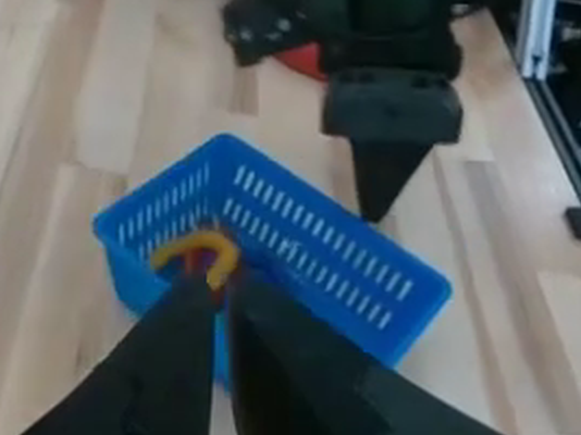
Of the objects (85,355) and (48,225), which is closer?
(85,355)

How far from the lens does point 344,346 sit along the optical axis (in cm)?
8.2

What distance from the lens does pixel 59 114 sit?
1.565 ft

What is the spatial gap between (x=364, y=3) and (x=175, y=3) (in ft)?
1.044

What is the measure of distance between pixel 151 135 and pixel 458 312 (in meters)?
0.228

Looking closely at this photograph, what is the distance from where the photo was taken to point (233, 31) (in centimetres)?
35.0

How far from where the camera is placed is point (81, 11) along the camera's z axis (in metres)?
0.570

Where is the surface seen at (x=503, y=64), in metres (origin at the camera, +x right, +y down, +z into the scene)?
(0.186, -0.138, 0.666)

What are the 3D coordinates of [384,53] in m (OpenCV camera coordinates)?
(0.043, -0.078, 0.345)

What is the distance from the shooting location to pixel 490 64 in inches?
26.03

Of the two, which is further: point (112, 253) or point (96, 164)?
point (96, 164)

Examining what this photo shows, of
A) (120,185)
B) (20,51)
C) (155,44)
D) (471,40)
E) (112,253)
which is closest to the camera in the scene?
(112,253)

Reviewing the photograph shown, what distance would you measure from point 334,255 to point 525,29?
1.243 ft

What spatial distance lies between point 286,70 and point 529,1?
0.823 feet

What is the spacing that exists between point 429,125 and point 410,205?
0.206 metres

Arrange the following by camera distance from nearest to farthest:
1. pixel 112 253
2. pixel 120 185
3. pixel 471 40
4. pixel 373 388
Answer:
pixel 373 388
pixel 112 253
pixel 120 185
pixel 471 40

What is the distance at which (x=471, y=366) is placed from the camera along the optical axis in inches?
16.65

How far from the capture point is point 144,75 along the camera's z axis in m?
0.531

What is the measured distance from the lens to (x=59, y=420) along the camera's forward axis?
61 millimetres

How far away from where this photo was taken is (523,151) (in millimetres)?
578

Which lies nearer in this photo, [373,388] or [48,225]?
[373,388]

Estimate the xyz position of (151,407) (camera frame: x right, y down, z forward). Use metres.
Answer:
(-0.013, 0.017, 0.064)
